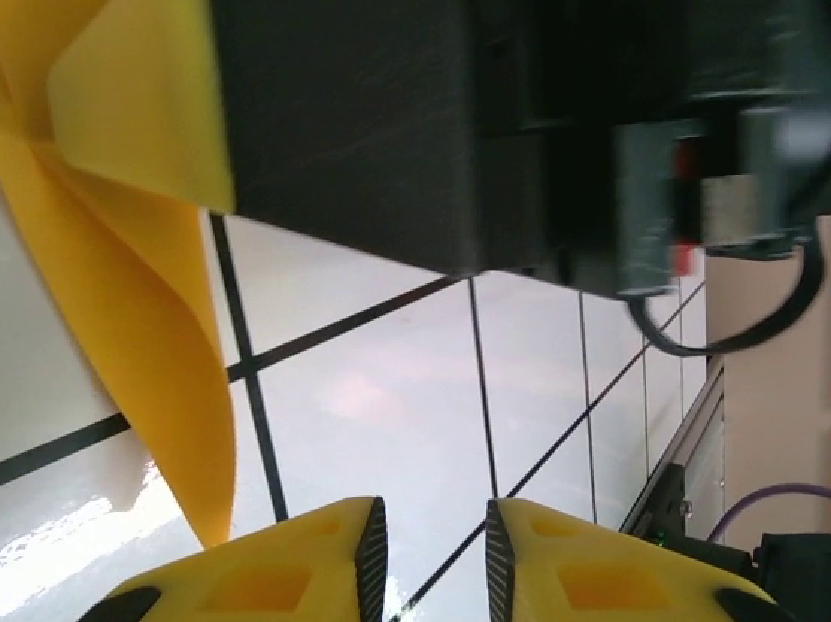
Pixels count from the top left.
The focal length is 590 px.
**Question:** The paper at x=133, y=246 closer than 13 centimetres to the fingertips? Write 1 for yes and 0 for no.
**Answer:** 1

